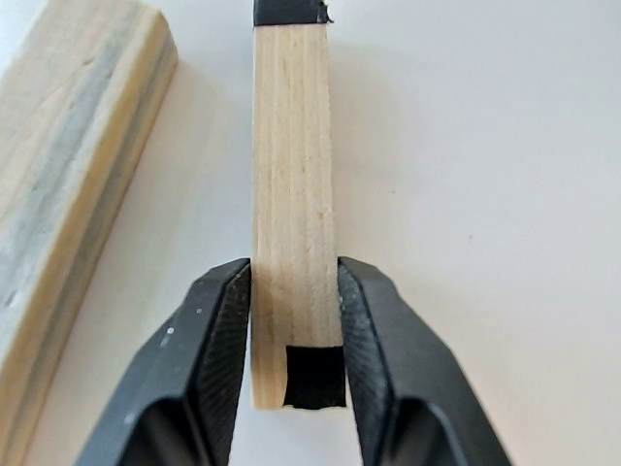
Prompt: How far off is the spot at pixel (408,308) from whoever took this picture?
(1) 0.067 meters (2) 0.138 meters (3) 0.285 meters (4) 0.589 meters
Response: 1

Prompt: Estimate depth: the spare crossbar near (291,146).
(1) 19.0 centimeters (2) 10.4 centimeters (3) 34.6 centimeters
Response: 2

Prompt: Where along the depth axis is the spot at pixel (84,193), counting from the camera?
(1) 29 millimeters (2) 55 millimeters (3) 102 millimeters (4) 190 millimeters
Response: 3

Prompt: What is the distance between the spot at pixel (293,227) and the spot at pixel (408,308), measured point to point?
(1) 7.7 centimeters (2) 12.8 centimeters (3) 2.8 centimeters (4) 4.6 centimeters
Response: 4

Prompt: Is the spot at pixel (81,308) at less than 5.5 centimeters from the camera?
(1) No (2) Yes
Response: 1

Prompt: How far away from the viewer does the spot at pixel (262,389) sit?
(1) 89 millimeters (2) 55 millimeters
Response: 1

